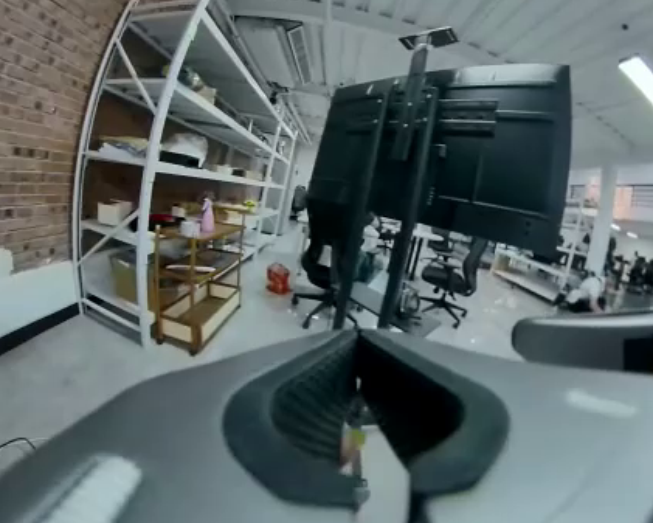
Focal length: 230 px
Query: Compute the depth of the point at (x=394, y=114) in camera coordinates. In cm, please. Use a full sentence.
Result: Along the camera's viewing axis, the point at (x=394, y=114) is 78.0 cm out.
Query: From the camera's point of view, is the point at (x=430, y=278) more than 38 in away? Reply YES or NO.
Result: YES
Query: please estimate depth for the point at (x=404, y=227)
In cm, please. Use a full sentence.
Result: Looking through the camera, the point at (x=404, y=227) is about 75.3 cm away.
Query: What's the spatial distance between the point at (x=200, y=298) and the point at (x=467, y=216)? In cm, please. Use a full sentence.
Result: The vector from the point at (x=200, y=298) to the point at (x=467, y=216) has a length of 185.3 cm.
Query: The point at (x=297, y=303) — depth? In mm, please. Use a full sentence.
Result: Looking through the camera, the point at (x=297, y=303) is about 2167 mm away.
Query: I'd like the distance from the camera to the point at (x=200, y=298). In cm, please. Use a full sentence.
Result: From the viewpoint of this photo, the point at (x=200, y=298) is 176.2 cm away.
